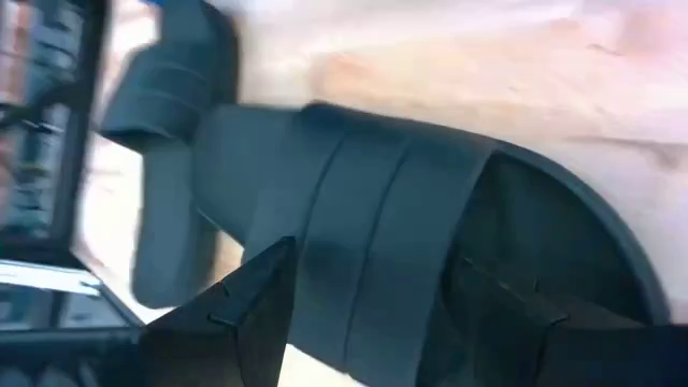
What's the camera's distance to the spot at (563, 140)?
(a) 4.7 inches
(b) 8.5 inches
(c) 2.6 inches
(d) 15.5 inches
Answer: (a)
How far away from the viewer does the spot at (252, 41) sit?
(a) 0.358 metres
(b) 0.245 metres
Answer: (b)
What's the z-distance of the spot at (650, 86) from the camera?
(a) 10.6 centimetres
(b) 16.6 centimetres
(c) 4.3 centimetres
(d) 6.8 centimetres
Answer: (a)
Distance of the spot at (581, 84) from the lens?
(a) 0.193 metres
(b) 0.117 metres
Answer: (b)
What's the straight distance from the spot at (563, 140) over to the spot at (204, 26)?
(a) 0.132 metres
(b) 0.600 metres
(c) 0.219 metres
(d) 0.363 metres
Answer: (c)
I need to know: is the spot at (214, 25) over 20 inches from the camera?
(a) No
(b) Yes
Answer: (a)
